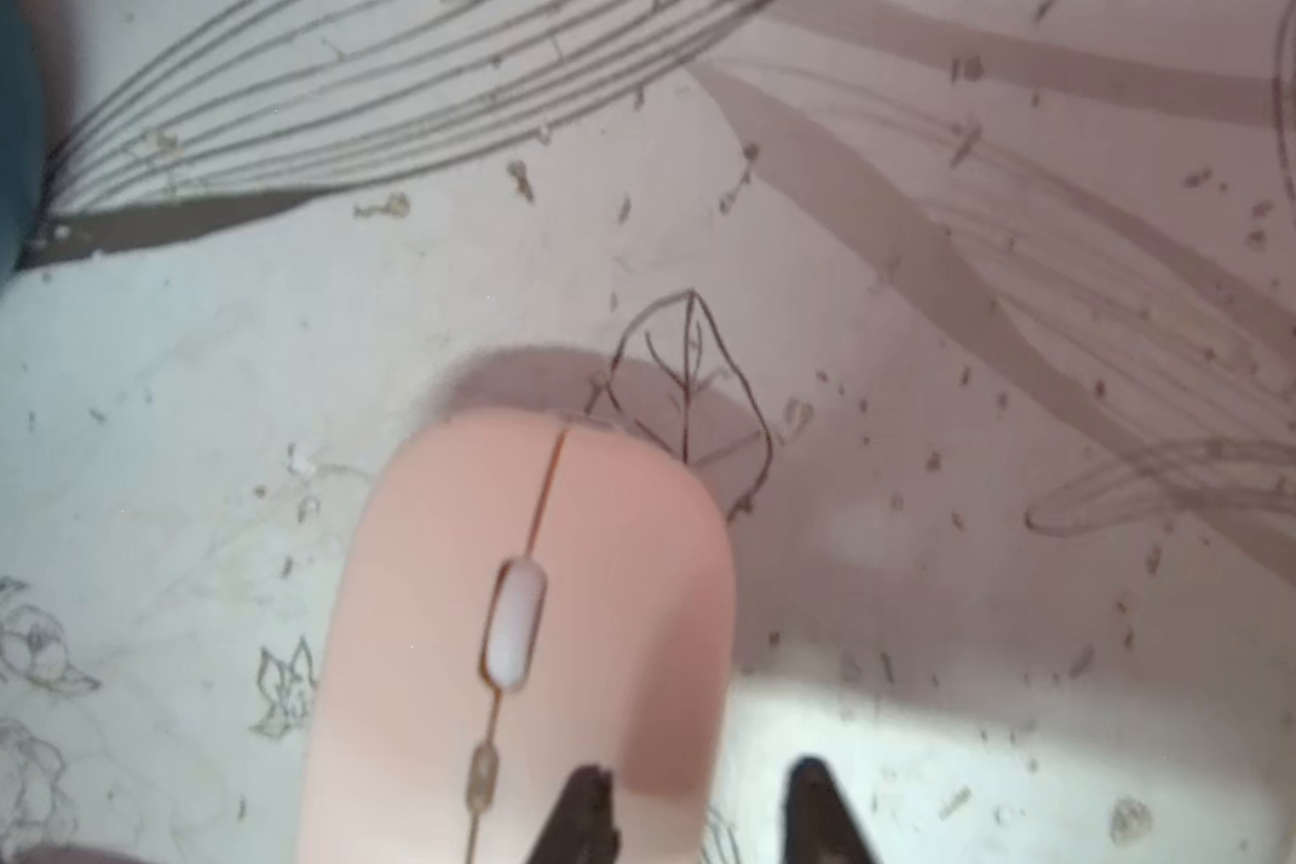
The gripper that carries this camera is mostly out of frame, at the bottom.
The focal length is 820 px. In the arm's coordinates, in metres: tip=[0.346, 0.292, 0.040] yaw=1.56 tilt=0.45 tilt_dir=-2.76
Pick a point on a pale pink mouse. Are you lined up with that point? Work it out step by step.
Pale pink mouse: pixel (512, 716)
Spot straight below the gripper: (720, 762)
Offset right in the picture ≈ -0.025 m
Offset up in the picture ≈ 0.006 m
Picture right, in the arm's axes = (cos(yaw), sin(yaw)) = (cos(1.56), sin(1.56)) = (0.011, 1.000)
Picture up, in the arm's axes = (-sin(yaw), cos(yaw)) = (-1.000, 0.011)
Move = offset right × picture right + offset up × picture up = -0.025 × (0.011, 1.000) + 0.006 × (-1.000, 0.011) = (-0.006, -0.025) m
New position = tip + move = (0.346, 0.292) + (-0.006, -0.025) = (0.340, 0.267) m
Distance to move = √((-0.006)² + (-0.025)²) = 0.026 m
Lined up (within 0.02 m)? 0.026 ≥ 0.02, so no
